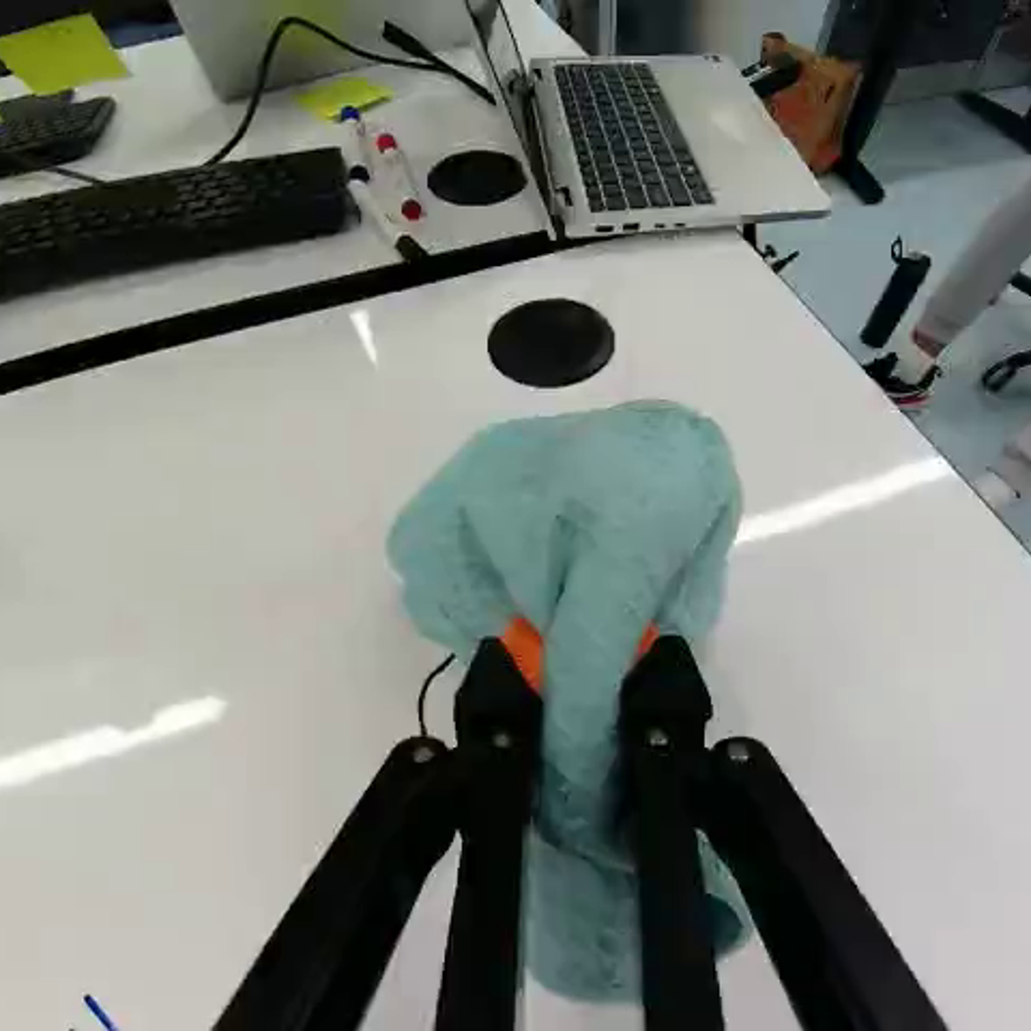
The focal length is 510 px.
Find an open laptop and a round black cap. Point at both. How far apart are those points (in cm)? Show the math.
Open laptop: at (654, 140), depth ≈ 46.5 cm
Round black cap: at (550, 342), depth ≈ 36.5 cm
Gap across the image ≈ 24.0 cm
Depth gap = 46.5 - 36.5 = 10.0 cm
Total distance = √(gap across the image² + depth gap²) = √(24.0² + 10.0²) = 26.0 cm
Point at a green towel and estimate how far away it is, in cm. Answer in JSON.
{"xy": [568, 518], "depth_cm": 13.2}
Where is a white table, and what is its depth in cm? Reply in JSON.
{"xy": [194, 559], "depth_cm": 28.5}
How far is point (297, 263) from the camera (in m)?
0.411
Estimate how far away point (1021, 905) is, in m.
0.206
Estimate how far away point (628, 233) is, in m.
0.412
